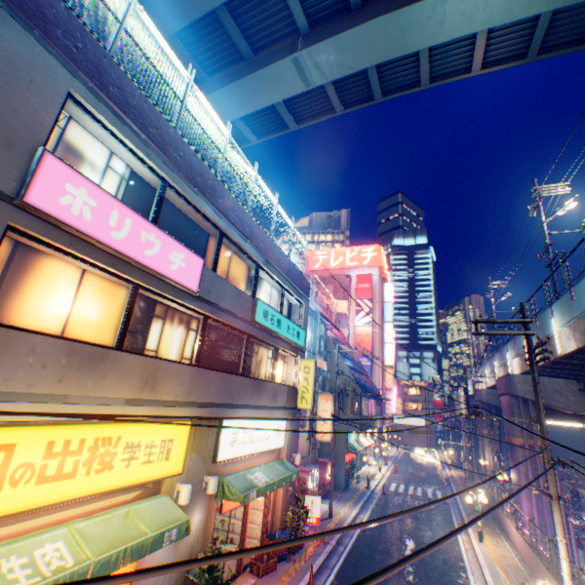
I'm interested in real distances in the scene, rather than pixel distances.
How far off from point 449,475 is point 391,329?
21.3 meters

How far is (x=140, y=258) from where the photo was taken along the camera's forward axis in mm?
7279

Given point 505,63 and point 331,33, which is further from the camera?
point 505,63

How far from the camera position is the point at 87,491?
624cm

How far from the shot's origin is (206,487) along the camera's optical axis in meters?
9.78

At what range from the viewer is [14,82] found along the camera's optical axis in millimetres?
5223

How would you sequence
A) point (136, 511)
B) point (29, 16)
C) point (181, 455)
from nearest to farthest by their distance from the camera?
1. point (29, 16)
2. point (136, 511)
3. point (181, 455)

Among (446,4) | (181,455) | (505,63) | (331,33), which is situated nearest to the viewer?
(181,455)

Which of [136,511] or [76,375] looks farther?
[136,511]

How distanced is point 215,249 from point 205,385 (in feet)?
15.5

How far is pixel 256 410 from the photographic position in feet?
40.4

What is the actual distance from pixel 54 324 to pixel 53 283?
2.66 feet

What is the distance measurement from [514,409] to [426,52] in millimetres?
23296

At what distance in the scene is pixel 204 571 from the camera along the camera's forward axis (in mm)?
9084

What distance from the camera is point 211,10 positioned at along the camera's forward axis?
1466cm

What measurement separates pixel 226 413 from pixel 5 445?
608 centimetres

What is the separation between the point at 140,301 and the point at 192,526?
6.67 meters

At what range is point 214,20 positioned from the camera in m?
16.5

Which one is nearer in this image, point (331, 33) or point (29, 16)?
point (29, 16)

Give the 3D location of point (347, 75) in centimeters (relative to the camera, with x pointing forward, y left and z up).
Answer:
(1691, -303, 1190)

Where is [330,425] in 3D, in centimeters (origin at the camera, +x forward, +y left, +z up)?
(2293, -277, -974)

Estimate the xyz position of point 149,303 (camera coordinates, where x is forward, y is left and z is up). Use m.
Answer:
(8.44, 3.82, -0.30)

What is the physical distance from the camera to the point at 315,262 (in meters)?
57.2
